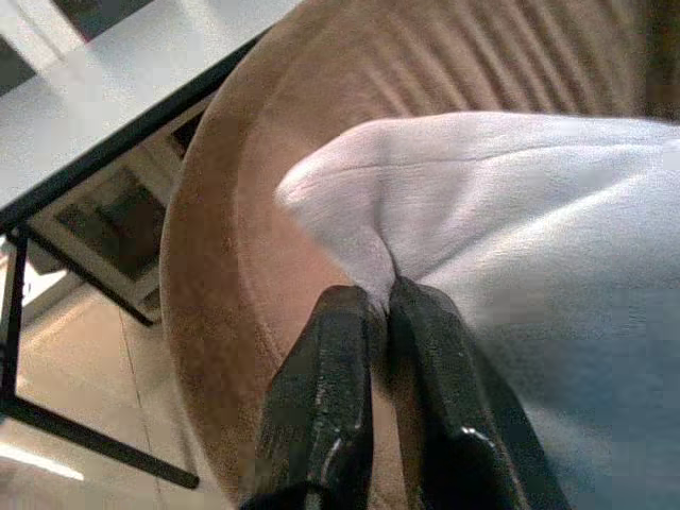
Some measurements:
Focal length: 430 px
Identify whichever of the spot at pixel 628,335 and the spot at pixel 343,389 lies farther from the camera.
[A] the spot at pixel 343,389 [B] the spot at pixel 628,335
[B] the spot at pixel 628,335
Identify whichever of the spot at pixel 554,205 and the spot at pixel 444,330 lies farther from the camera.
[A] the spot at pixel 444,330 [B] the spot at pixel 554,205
[B] the spot at pixel 554,205
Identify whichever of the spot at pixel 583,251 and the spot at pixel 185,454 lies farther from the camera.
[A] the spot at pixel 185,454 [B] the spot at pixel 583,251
[A] the spot at pixel 185,454
